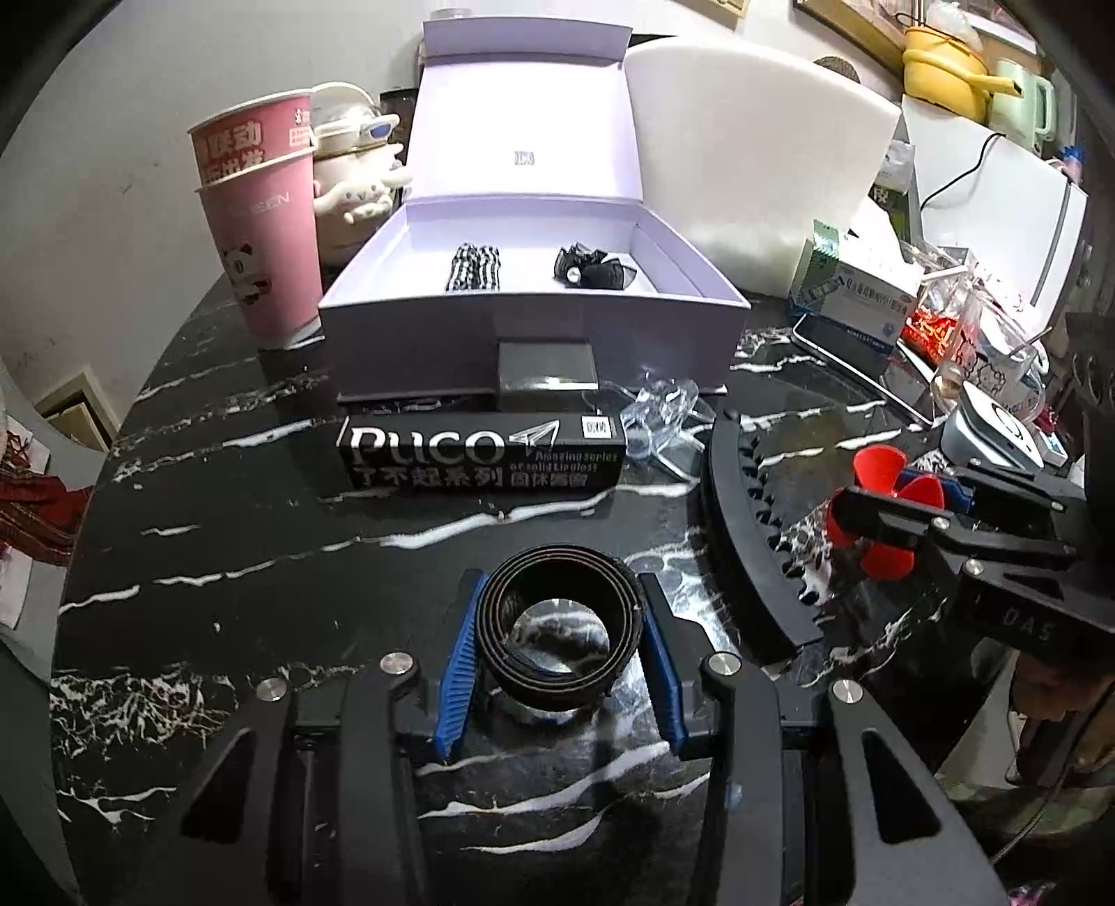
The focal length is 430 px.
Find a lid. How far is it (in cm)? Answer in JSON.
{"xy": [524, 105], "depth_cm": 31.3}
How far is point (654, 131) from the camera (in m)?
0.31
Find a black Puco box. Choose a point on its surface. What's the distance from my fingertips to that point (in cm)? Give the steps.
Where the fingertips would meet: pixel (554, 583), depth ≈ 13.1 cm
Black Puco box: pixel (424, 451), depth ≈ 16.3 cm
Ahead = object depth − fingertip depth = 16.3 − 13.1 = 3.2 cm
Right of the fingertips ≈ -5.1 cm
Down from the fingertips ≈ -4.3 cm
Distance = √(ahead² + right² + down²) = √(3.2² + (-5.1)² + (-4.3)²) = 7.4 cm
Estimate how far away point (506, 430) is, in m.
0.17
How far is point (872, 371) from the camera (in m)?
0.28
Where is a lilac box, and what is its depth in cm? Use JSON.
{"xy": [524, 171], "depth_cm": 32.3}
